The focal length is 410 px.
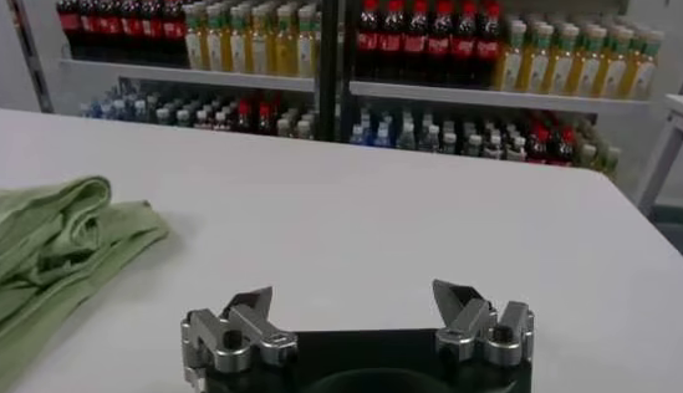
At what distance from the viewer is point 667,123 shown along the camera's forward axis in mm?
1058

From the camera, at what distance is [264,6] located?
1.279m

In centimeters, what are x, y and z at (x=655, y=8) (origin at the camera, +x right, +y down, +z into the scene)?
(94.4, -56.7, 123.7)

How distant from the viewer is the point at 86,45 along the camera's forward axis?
1380 millimetres

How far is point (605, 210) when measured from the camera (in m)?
0.496

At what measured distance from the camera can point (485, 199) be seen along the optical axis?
505 mm

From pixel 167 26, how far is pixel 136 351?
1266 mm

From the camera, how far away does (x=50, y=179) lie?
1.654ft

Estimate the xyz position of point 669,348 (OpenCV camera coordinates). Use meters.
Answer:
(0.255, 0.118, 0.313)

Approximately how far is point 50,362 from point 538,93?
1.305 meters

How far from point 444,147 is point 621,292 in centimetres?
99.6

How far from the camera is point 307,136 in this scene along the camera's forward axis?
4.554 ft

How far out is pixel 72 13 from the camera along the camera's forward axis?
1.331 meters

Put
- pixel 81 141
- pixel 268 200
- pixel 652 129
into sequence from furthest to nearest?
pixel 652 129, pixel 81 141, pixel 268 200

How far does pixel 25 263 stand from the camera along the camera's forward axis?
0.316 meters

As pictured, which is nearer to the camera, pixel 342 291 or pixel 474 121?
pixel 342 291

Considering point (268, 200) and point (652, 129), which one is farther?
point (652, 129)

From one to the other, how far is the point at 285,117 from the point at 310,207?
1003 millimetres

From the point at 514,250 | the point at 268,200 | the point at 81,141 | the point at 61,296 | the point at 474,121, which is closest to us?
the point at 61,296

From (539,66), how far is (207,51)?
1017 millimetres

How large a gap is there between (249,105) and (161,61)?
0.310 metres

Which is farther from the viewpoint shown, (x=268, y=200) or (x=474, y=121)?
(x=474, y=121)

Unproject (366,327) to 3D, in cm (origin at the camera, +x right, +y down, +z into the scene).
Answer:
(2.0, 10.5, 32.9)
